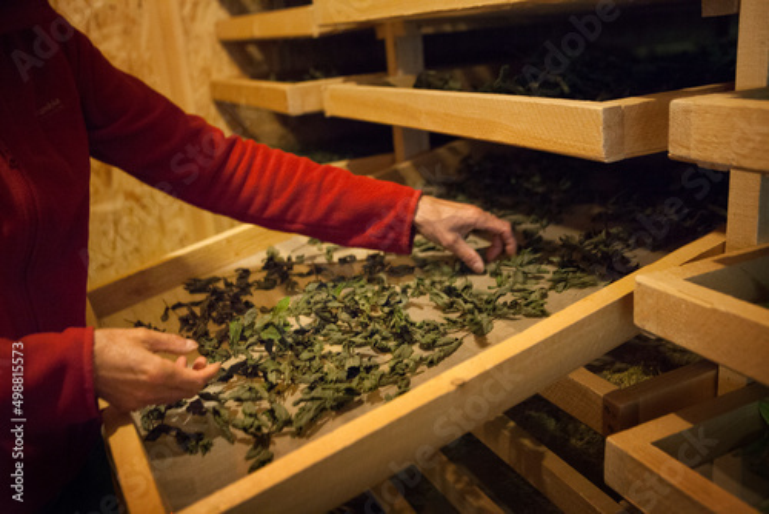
the wooden shelf at (520, 117) depth (from camera) (cm) = 150
